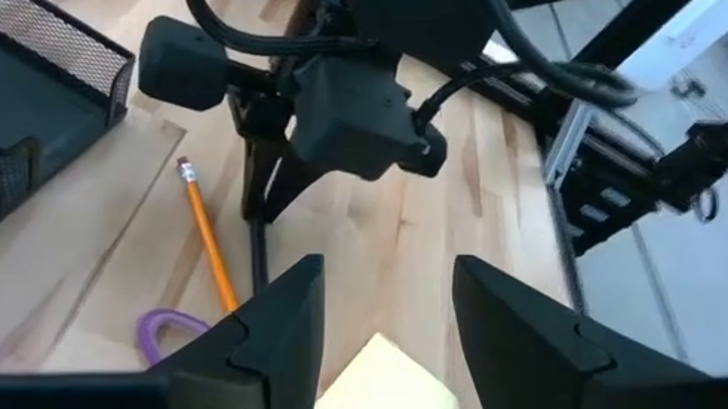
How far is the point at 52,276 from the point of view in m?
0.239

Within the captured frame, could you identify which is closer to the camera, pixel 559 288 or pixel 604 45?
pixel 559 288

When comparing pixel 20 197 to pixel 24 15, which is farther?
pixel 24 15

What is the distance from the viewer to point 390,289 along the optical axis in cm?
35.3

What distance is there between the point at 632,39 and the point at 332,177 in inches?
15.94

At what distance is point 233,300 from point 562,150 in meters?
0.461

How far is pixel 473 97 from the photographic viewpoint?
24.31 inches

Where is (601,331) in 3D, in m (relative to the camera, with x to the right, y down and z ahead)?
(0.034, 0.018, 0.071)

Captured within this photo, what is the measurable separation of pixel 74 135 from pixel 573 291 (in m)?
0.439

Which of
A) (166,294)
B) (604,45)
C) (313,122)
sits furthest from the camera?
(604,45)

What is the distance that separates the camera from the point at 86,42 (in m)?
0.290

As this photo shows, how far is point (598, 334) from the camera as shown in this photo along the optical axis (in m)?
0.070

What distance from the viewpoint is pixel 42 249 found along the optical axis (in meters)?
0.244

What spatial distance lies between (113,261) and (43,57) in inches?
6.19

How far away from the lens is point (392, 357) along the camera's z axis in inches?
12.26

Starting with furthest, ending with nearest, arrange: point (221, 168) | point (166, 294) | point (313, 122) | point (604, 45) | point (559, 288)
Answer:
1. point (604, 45)
2. point (559, 288)
3. point (221, 168)
4. point (166, 294)
5. point (313, 122)

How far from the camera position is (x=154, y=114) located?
33.5 cm

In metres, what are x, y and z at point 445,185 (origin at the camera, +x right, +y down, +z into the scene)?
(0.078, -0.018, 0.468)

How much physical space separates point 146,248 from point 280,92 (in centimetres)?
12.0

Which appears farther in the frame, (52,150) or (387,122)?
(52,150)

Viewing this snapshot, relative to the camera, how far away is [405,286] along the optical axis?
0.362 meters

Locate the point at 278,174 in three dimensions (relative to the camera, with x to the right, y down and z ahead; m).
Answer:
(-0.052, -0.019, 0.290)

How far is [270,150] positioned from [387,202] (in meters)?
0.148
